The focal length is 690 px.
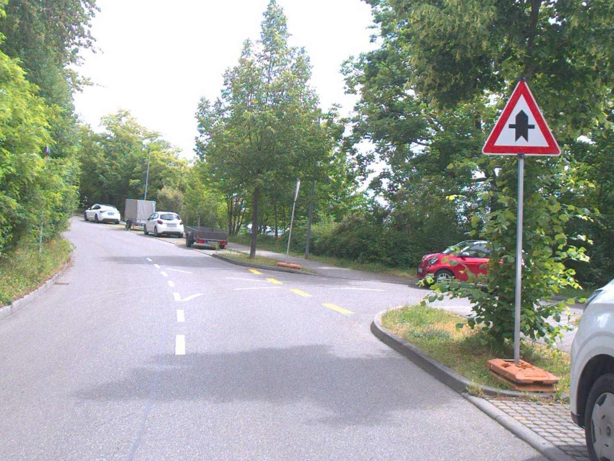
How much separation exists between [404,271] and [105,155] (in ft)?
156

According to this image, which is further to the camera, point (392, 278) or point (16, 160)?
point (392, 278)

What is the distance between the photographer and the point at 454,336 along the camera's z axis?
9794mm

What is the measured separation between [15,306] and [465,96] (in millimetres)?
7895

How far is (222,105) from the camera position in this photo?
2689cm

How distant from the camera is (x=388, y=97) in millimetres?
28106

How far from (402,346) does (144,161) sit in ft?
183

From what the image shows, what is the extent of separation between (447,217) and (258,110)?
27.5 ft

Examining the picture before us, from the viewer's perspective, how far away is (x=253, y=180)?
2741cm

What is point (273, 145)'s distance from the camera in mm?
25462

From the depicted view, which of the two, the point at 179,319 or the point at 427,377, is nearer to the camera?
the point at 427,377

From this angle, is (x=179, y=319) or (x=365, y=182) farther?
(x=365, y=182)

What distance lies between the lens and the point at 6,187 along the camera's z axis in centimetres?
1258

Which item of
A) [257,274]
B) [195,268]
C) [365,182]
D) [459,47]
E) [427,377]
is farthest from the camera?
[365,182]

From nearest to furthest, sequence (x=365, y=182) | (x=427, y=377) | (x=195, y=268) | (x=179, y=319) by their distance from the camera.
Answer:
(x=427, y=377) → (x=179, y=319) → (x=195, y=268) → (x=365, y=182)

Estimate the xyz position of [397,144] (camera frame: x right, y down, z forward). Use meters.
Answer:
(3.71, -3.38, 28.66)

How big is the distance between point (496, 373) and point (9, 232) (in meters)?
10.4

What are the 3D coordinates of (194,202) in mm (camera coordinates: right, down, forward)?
(-9063, -2175, 55641)

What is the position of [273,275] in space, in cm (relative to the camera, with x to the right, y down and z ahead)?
(-104, 133, 2137)

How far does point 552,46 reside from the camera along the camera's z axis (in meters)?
8.45

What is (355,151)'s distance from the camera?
28.9 metres

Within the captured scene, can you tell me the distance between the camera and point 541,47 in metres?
8.50

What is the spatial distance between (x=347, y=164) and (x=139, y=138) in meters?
37.3
